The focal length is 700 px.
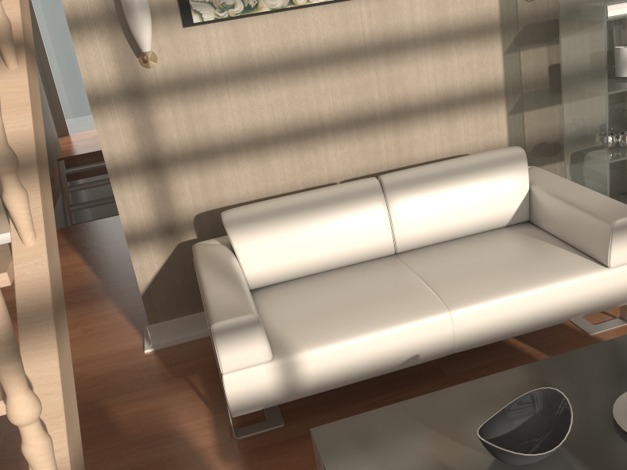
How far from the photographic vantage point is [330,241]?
313cm

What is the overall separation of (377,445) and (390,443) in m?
0.04

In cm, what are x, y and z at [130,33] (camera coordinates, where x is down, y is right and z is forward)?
(-89, -81, 314)

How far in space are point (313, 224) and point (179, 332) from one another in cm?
101

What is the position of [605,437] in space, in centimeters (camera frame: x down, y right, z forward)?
(58, 84, 200)

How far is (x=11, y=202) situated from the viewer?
1.50 meters

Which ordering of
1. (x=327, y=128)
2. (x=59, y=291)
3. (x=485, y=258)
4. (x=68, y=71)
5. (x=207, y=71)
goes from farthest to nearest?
(x=68, y=71) > (x=327, y=128) > (x=207, y=71) > (x=485, y=258) > (x=59, y=291)

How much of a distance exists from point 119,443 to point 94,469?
0.51 feet

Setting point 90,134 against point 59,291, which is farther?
point 90,134

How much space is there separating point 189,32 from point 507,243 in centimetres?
172

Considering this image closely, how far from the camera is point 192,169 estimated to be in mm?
3392

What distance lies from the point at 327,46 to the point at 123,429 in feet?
6.39

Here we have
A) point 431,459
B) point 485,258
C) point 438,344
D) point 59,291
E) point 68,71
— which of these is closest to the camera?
point 59,291

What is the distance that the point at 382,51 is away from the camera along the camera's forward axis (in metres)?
3.42

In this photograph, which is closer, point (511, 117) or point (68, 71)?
point (511, 117)

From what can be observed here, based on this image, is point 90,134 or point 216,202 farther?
point 90,134

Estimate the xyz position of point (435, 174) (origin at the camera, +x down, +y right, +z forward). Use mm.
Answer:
(-280, 560, 3217)

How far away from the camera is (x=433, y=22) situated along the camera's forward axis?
344 centimetres

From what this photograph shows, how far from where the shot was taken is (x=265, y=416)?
2.90 m

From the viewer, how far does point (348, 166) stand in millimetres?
3570

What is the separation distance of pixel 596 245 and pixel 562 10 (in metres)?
1.18

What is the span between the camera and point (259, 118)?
339 cm

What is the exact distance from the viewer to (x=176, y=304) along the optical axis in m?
3.59
